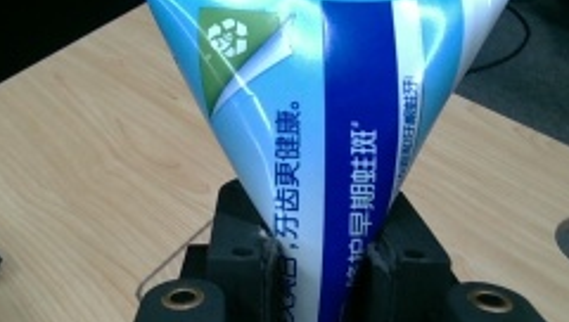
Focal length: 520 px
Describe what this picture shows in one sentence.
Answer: A blue and white toothpaste tube is held between black gripper jaws above a light wooden surface.
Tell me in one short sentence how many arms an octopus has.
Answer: An octopus has eight arms.
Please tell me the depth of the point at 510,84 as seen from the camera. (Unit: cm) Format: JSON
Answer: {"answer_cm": 148.3}
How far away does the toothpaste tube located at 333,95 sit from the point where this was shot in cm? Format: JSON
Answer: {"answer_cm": 7.3}
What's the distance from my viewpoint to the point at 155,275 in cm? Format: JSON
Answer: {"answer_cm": 37.9}
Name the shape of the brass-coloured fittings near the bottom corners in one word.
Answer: Round
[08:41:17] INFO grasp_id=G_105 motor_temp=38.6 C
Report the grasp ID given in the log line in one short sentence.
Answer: The grasp ID is G_105.
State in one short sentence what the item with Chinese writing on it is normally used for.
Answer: It is normally used for brushing teeth.
